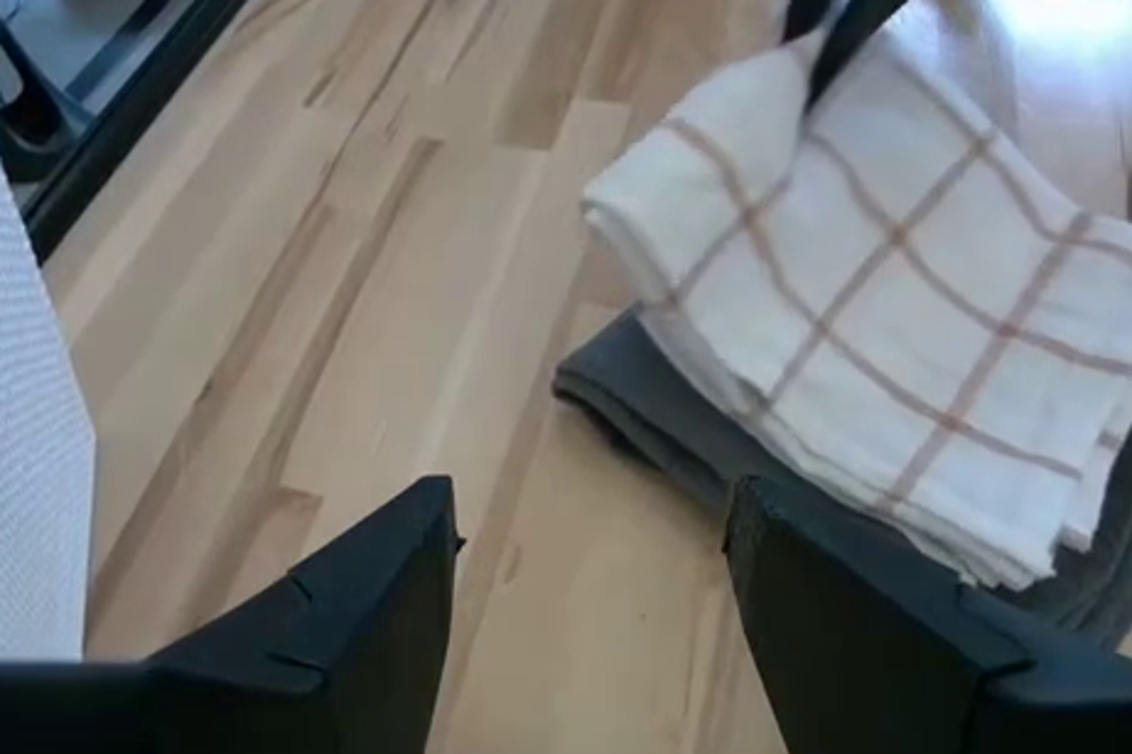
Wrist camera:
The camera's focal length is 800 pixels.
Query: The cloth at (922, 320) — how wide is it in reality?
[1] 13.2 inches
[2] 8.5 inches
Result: [2] 8.5 inches
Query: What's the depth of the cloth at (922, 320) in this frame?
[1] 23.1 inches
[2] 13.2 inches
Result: [2] 13.2 inches
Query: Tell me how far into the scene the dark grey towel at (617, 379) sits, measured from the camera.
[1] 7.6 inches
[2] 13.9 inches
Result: [2] 13.9 inches
